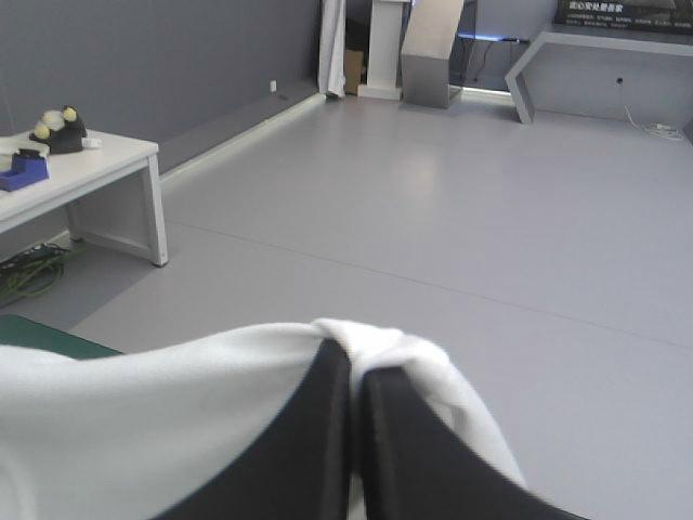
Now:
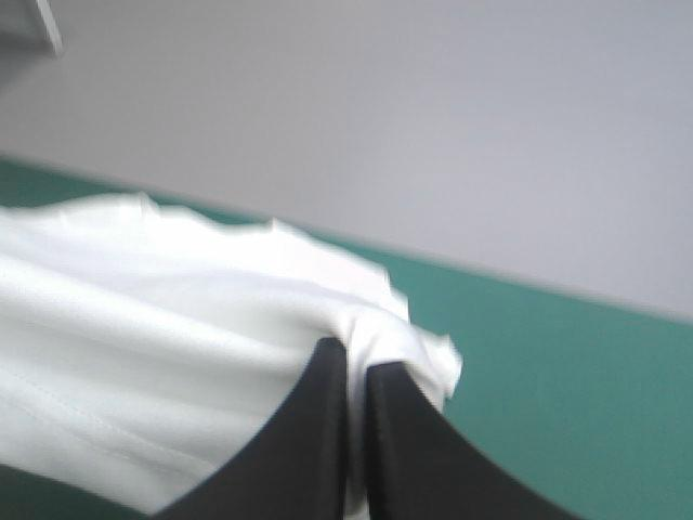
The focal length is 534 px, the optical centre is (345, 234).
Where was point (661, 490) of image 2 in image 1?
out of view
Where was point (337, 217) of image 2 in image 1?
hidden
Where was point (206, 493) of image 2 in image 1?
on the gripper
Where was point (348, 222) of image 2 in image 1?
hidden
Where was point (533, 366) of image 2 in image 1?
out of view
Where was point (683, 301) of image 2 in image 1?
out of view
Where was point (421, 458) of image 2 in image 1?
on the gripper
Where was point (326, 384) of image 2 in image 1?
on the gripper
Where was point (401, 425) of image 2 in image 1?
on the gripper
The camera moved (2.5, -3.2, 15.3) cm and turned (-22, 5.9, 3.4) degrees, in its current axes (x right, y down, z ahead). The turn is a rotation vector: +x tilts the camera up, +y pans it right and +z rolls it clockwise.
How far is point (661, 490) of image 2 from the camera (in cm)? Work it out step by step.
Match in image 1: out of view, so can't triangulate
Depth ~ 47.5 cm
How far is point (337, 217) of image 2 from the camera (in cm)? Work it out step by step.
Match in image 1: hidden, so can't triangulate
Depth ~ 67.5 cm
